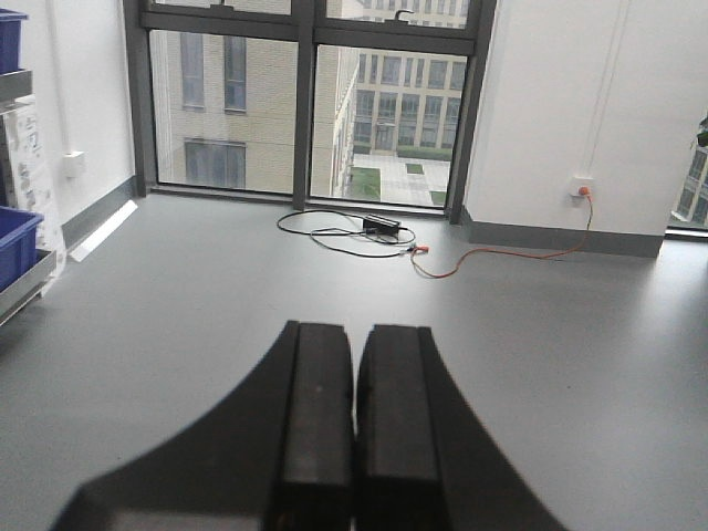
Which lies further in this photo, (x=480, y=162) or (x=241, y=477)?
(x=480, y=162)

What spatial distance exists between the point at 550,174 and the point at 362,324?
1.187m

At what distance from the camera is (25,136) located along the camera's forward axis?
70.86 inches

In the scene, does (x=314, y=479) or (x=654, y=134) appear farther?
(x=654, y=134)

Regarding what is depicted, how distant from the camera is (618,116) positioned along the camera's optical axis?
92.87 inches

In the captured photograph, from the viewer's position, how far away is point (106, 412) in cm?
139.9

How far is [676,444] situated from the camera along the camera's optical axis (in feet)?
4.741

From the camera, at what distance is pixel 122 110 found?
249.8 centimetres

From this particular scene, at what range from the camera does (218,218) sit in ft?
8.236

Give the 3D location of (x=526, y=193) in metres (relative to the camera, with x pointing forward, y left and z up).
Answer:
(2.474, -0.813, 0.220)

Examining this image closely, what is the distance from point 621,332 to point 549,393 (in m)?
0.520

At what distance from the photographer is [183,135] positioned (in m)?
2.785

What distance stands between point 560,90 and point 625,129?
35.4cm

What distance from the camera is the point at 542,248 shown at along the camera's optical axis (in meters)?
2.554

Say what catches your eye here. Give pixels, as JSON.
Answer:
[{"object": "steel rack", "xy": [22, 290]}]

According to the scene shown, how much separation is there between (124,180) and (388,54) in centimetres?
141.1

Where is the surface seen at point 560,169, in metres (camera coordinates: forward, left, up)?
(2.437, -0.949, 0.319)

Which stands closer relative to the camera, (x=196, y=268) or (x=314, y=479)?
(x=314, y=479)
